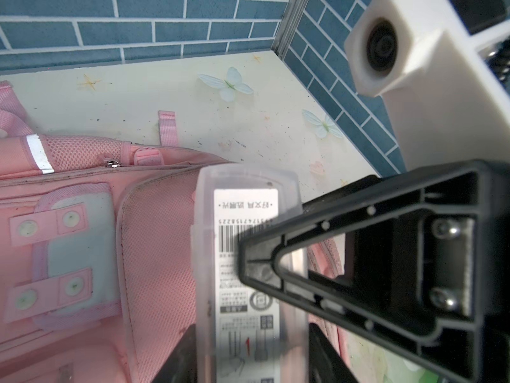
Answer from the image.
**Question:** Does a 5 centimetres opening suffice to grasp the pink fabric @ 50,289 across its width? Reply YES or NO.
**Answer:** YES

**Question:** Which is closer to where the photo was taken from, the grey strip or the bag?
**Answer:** the bag

